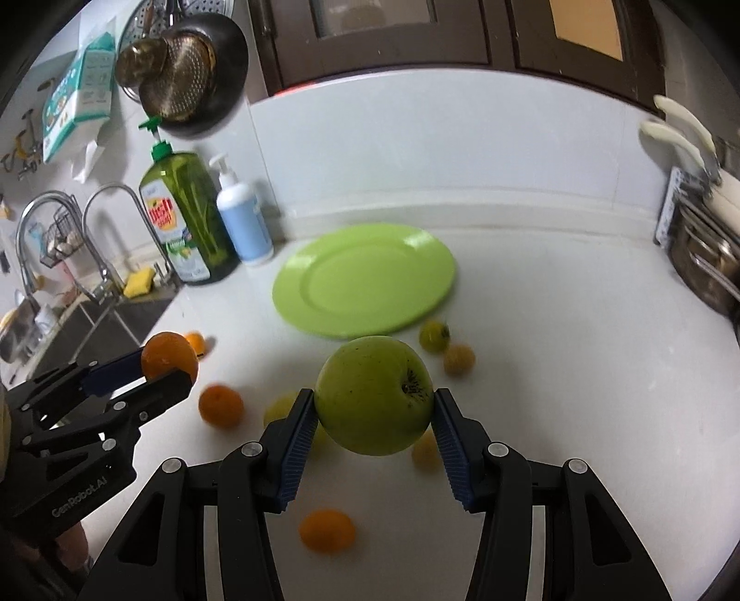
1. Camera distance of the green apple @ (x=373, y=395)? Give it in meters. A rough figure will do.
0.10 m
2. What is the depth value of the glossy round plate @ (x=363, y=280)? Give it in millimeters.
346 mm
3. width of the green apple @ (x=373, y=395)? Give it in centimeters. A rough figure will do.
5 cm
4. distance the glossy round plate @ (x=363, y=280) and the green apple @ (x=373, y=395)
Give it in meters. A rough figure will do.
0.26 m
